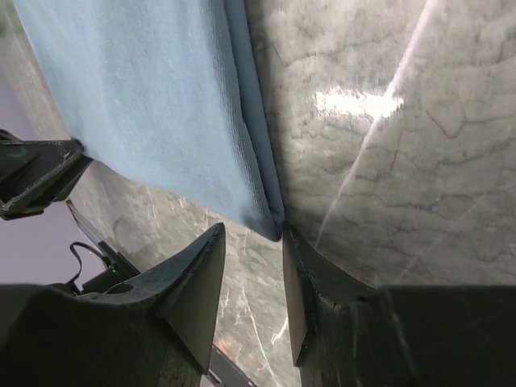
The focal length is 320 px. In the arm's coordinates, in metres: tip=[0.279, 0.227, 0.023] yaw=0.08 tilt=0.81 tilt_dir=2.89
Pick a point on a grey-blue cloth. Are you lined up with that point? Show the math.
Grey-blue cloth: pixel (151, 80)
Where the gripper would land if lowered vertically: (255, 229)
Offset right in the picture ≈ -0.065 m
Offset up in the picture ≈ 0.057 m
Picture right, in the arm's axes = (cos(yaw), sin(yaw)) = (cos(0.08), sin(0.08)) = (0.997, 0.080)
Picture up, in the arm's axes = (-sin(yaw), cos(yaw)) = (-0.080, 0.997)
Move = offset right × picture right + offset up × picture up = -0.065 × (0.997, 0.080) + 0.057 × (-0.080, 0.997) = (-0.069, 0.052) m
Goal = tip + move = (0.279, 0.227) + (-0.069, 0.052) = (0.210, 0.279) m
Distance to move = √((-0.069)² + 0.052²) = 0.086 m
Lined up (within 0.02 m)? 0.086 ≥ 0.02, so no
